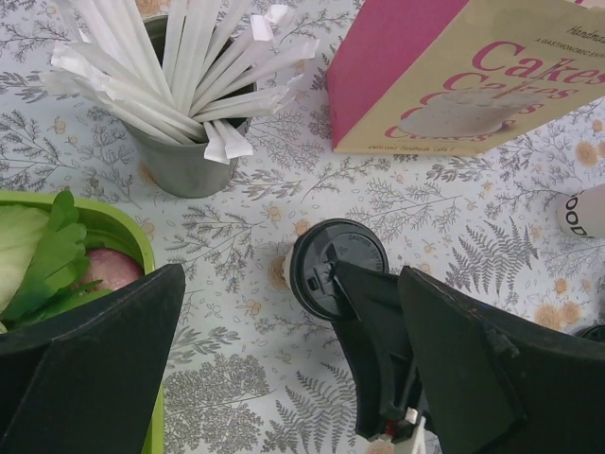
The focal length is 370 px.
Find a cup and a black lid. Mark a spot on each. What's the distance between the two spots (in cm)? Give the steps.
Cup: at (580, 213), depth: about 48.5 cm
Black lid: at (335, 240), depth: about 31.5 cm
Offset in the image plane: about 34.6 cm
Depth offset = 48.5 - 31.5 = 17.0 cm
Straight-line distance = sqrt(offset in the image plane^2 + depth offset^2) = sqrt(34.6^2 + 17.0^2) = 38.6 cm
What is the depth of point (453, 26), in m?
0.24
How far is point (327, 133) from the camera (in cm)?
45.9
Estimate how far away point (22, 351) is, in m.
0.06
